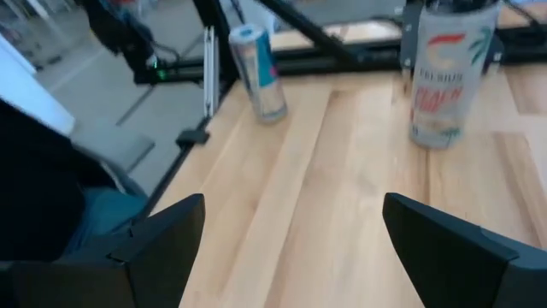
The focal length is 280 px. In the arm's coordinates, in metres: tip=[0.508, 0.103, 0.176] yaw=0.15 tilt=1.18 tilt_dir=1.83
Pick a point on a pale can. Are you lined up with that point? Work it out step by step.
Pale can: pixel (443, 73)
Where the gripper would land if lowered vertically: below the picture
Error right in the picture: about 0.132 m
Error up in the picture: about 0.167 m
Picture right, in the arm's axes = (cos(yaw), sin(yaw)) = (cos(0.15), sin(0.15)) = (0.989, 0.149)
Picture up, in the arm's axes = (-sin(yaw), cos(yaw)) = (-0.149, 0.989)
Move = error right * picture right + error up * picture up = 0.132 * (0.989, 0.149) + 0.167 * (-0.149, 0.989) = (0.106, 0.185) m
Target = tip + move = (0.508, 0.103) + (0.106, 0.185) = (0.614, 0.288) m
Distance to move = sqrt(0.106^2 + 0.185^2) = 0.213 m
Lined up (within 0.02 m)? 0.213 >= 0.02, so no
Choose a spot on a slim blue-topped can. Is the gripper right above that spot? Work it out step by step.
Slim blue-topped can: pixel (257, 70)
Where the gripper would land if lowered vertically: below the picture
Error right in the picture: about -0.050 m
Error up in the picture: about 0.278 m
Picture right, in the arm's axes = (cos(yaw), sin(yaw)) = (cos(0.15), sin(0.15)) = (0.989, 0.149)
Picture up, in the arm's axes = (-sin(yaw), cos(yaw)) = (-0.149, 0.989)
Move = error right * picture right + error up * picture up = -0.050 * (0.989, 0.149) + 0.278 * (-0.149, 0.989) = (-0.091, 0.267) m
Target = tip + move = (0.508, 0.103) + (-0.091, 0.267) = (0.417, 0.370) m
Distance to move = sqrt((-0.091)^2 + 0.267^2) = 0.282 m
Lined up (within 0.02 m)? 0.282 >= 0.02, so no
